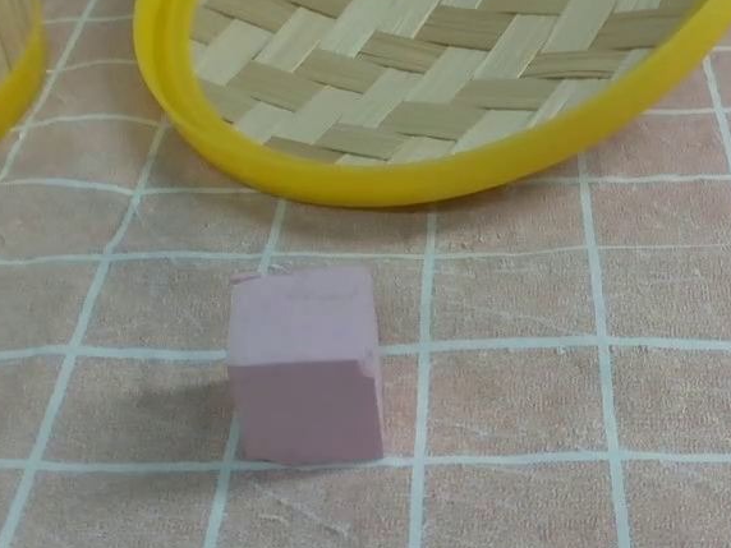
Q: I'd like the distance from the camera to the spot at 445,465. Measure in mm. No need to be exact. Just the number.
A: 278
Q: What's the depth to the spot at 602,295 in mm? No need to be exact. Just the number.
A: 320
Q: Has the spot at 444,432 got more than 160 millimeters of space between it and the camera?
A: Yes.
Q: How far off is the spot at 343,272 from whoever took this picture in mm? No need to be exact. Just the number.
A: 286
